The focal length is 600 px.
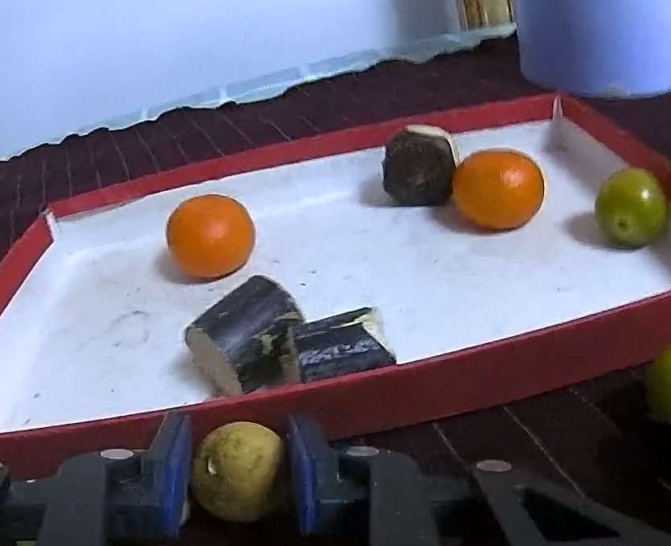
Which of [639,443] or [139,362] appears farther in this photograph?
[139,362]

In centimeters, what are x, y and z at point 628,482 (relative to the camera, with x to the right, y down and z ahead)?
(8.9, 6.0, 15.8)

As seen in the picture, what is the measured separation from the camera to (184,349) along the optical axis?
247 mm

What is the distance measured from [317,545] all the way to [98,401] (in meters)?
0.116

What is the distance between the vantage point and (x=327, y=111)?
48.1cm

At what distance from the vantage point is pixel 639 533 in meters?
0.072

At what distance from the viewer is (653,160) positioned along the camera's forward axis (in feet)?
0.823

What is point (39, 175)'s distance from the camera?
1.630 feet

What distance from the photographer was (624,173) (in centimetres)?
24.6

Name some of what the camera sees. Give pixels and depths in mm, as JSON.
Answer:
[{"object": "yellowish fruit", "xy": [238, 471], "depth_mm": 134}, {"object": "red tray", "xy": [487, 380], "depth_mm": 181}, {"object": "green fruit", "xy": [631, 208], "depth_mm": 238}]

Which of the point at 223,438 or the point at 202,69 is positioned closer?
the point at 223,438

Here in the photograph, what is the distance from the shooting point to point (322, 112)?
1.581ft

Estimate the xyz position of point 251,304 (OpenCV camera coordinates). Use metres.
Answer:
(-0.029, 0.011, 0.208)

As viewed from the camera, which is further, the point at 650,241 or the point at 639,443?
the point at 650,241

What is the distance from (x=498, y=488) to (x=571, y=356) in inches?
4.08

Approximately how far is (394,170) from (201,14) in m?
0.645

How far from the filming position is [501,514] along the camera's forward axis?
0.267ft

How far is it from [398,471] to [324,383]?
0.237ft
